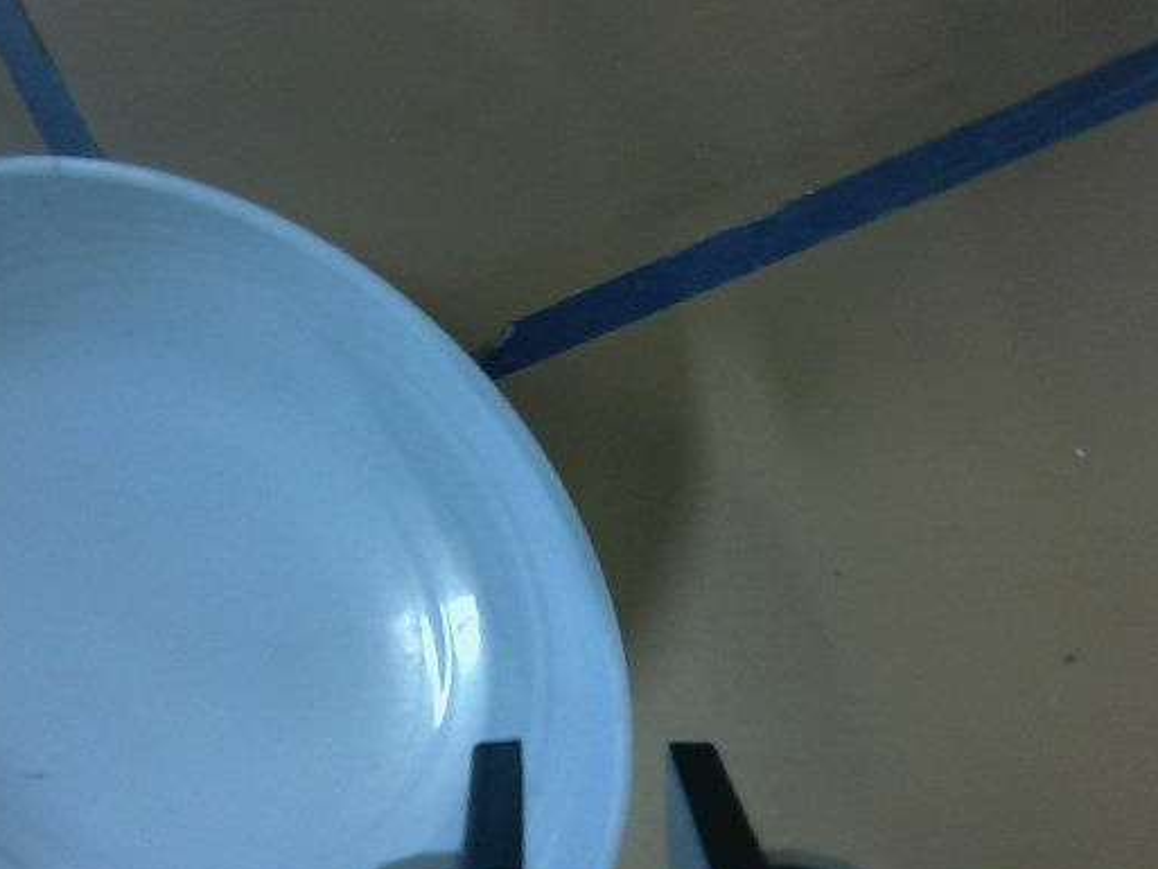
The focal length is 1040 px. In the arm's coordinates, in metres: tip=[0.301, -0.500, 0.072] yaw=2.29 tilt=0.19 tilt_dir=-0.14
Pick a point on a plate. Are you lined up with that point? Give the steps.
Plate: pixel (183, 556)
Going straight down, the gripper lands at: (611, 700)
Gap right in the picture ≈ -0.093 m
Gap up in the picture ≈ 0.019 m
Picture right, in the arm's axes = (cos(yaw), sin(yaw)) = (cos(2.29), sin(2.29)) = (-0.659, 0.752)
Picture up, in the arm's axes = (-sin(yaw), cos(yaw)) = (-0.752, -0.659)
Move = gap right * picture right + gap up * picture up = -0.093 * (-0.659, 0.752) + 0.019 * (-0.752, -0.659) = (0.047, -0.082) m
Target = tip + move = (0.301, -0.500) + (0.047, -0.082) = (0.348, -0.582) m
Length of the move = sqrt(0.047^2 + (-0.082)^2) = 0.095 m
Lined up (within 0.02 m)? 0.095 >= 0.02, so no
